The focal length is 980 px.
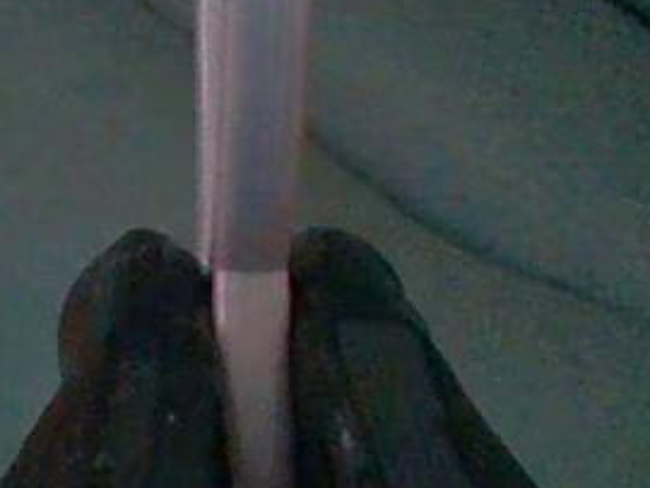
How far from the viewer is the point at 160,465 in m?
0.06

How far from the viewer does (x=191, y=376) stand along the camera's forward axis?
0.07 meters

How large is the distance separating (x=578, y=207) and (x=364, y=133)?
4.09 inches

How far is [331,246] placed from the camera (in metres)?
0.09

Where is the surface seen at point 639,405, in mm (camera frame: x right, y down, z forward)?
(118, 62, 400)

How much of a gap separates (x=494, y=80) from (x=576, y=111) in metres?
0.04

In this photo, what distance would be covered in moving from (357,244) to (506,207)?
38.3 centimetres

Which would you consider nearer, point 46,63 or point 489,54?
point 46,63

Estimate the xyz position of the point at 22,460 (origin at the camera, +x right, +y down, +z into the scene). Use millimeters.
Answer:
(-22, 16, 67)

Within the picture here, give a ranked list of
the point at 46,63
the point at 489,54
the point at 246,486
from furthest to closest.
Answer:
the point at 489,54 → the point at 46,63 → the point at 246,486

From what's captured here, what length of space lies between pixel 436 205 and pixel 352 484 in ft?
1.31

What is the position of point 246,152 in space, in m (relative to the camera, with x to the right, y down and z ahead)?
(-0.007, -0.008, 0.080)

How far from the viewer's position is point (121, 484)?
0.06 meters

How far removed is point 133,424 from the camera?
0.215 feet

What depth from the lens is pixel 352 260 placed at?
8.6 cm

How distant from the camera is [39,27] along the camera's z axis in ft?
1.42

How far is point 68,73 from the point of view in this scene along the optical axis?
42.0 centimetres

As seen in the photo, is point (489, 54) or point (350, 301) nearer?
point (350, 301)

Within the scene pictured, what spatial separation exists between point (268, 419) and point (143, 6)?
0.44m

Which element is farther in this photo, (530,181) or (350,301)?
(530,181)

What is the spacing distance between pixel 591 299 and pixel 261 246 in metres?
0.38

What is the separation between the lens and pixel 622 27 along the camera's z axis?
0.61 meters

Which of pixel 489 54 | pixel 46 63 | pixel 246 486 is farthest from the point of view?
pixel 489 54
